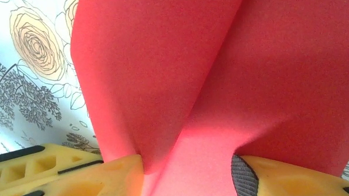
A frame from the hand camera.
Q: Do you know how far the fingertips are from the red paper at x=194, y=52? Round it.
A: 5 centimetres from the fingertips.
